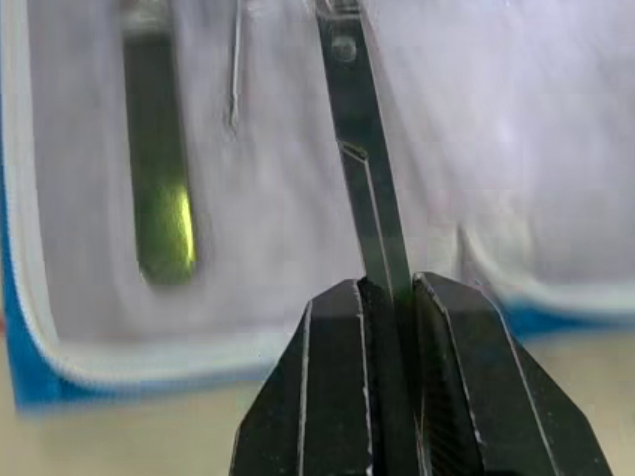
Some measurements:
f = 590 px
> What is the Euclidean distance between point <141, 90> and point <387, 41>?
1: 30mm
2: 54mm
2
> Check whether the distance from the camera to point <226, 75> is below 60mm.
1: No
2: Yes
1
> Estimate depth: point <141, 90>.
1: 88mm
2: 127mm
2
> Along the viewing direction, how far away is point <620, 405>?
1: 238mm
2: 122mm
3: 62mm
2
